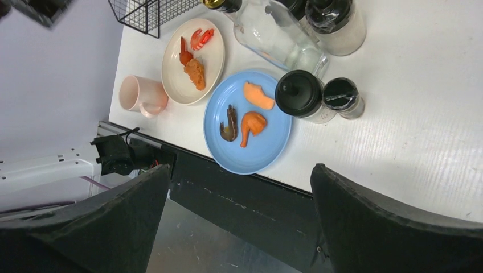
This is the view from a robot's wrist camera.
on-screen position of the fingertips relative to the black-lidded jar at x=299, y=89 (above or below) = below
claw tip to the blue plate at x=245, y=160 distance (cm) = 34
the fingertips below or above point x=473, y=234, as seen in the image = above
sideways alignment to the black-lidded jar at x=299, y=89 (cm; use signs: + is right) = 8
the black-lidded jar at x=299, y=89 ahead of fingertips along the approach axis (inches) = 7
